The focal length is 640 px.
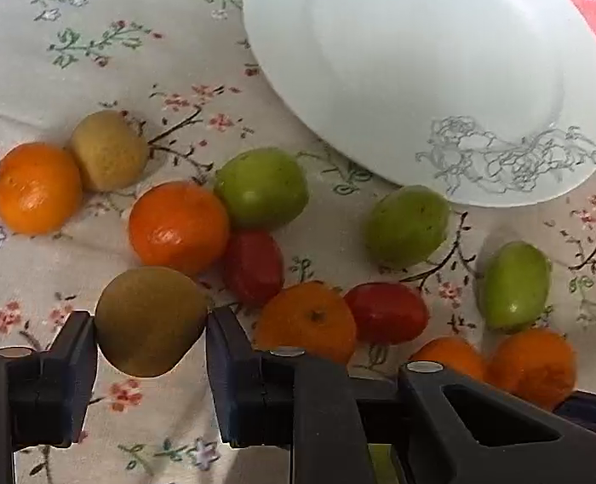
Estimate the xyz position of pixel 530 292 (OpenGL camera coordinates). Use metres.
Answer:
(0.087, -0.020, -0.227)

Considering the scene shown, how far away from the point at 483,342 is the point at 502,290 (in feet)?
0.072

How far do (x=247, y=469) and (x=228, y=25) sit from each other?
0.686ft

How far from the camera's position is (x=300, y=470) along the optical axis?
0.075m

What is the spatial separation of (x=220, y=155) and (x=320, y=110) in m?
0.050

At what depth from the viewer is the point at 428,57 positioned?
0.311 m

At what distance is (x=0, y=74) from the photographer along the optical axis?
241 millimetres

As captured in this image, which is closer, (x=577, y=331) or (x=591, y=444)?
(x=591, y=444)

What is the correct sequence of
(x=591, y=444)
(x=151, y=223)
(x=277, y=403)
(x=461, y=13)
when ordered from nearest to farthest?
(x=591, y=444)
(x=277, y=403)
(x=151, y=223)
(x=461, y=13)

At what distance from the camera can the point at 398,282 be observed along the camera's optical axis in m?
0.240

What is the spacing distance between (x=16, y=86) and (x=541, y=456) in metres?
0.239

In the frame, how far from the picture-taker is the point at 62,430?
0.098 m

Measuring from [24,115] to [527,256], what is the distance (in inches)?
8.01

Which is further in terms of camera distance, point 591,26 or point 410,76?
point 591,26

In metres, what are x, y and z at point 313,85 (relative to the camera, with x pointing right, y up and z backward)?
(0.008, 0.068, -0.274)

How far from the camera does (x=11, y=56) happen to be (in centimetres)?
24.9

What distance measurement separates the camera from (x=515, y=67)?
32.1 cm

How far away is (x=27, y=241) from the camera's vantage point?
0.206m

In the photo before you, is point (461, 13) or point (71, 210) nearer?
point (71, 210)

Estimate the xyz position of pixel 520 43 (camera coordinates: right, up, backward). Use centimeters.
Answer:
(12.9, 10.5, -33.0)

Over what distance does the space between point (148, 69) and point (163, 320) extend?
0.161 metres

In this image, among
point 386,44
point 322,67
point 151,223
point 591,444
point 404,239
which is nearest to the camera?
point 591,444

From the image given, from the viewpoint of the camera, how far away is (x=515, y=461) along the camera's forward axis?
0.075 meters
